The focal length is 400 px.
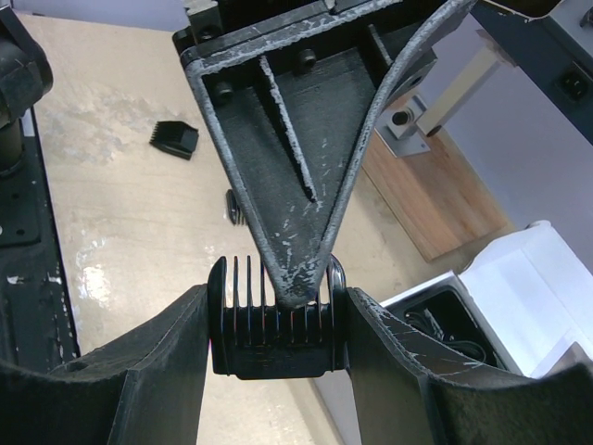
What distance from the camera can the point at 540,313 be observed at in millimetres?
544

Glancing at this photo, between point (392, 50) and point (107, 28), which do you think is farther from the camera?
point (107, 28)

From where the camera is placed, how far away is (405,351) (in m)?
0.086

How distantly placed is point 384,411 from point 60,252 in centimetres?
36.3

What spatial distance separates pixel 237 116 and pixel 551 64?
337 millimetres

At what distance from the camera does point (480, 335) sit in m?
0.465

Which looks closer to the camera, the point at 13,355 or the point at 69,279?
the point at 13,355

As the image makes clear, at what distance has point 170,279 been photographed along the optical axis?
396mm

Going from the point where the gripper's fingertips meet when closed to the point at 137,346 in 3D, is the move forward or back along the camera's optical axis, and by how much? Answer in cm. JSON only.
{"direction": "back", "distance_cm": 6.3}

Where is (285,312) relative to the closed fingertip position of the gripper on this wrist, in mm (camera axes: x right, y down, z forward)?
(2, 2, -14)

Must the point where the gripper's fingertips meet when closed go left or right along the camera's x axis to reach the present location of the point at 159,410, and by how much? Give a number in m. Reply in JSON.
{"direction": "left", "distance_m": 0.023}

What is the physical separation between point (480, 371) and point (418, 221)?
542 mm

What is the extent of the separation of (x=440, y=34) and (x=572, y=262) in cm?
58.8

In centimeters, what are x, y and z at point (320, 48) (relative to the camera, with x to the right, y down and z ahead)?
(0.8, -5.7, 13.4)

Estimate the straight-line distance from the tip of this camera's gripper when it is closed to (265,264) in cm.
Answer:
2.1

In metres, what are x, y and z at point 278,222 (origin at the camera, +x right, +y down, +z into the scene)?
(-0.006, 0.000, 0.134)

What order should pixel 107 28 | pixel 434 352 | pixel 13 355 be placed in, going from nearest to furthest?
pixel 434 352, pixel 13 355, pixel 107 28

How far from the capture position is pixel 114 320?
35.4 centimetres

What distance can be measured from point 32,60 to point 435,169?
23.02 inches

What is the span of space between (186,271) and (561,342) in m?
0.484

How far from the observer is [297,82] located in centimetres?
13.8

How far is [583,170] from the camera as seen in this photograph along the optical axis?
2.071 feet

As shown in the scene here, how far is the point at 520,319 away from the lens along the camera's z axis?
1.662 ft

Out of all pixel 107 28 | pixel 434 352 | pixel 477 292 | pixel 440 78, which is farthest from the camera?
pixel 440 78

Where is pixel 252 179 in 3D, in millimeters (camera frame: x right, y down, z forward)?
(-15, -14, 134)

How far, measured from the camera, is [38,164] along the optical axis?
15.60 inches

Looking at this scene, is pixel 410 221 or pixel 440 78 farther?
pixel 440 78
